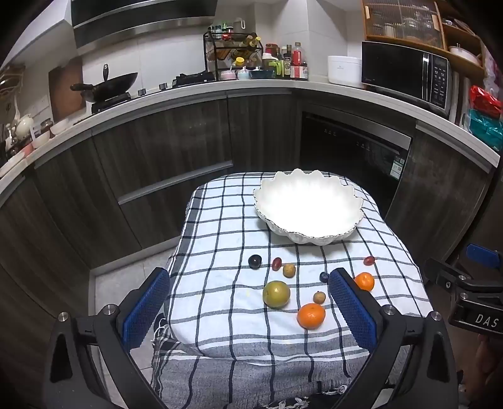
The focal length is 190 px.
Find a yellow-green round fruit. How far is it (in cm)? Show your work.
Position in the image: (275, 294)
Opposite edges: (262, 294), (290, 294)
Apparent size = 290 - 262 = 28 px
Actual size: about 4.6 cm
Distance from the camera = focal length * actual size / apparent size = 190 * 4.6 / 28 = 31.2 cm
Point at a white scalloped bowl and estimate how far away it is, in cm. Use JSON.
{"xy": [308, 208], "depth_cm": 52.2}
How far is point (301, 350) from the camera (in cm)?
25.2
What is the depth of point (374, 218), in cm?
47.1
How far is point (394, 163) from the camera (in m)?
0.552
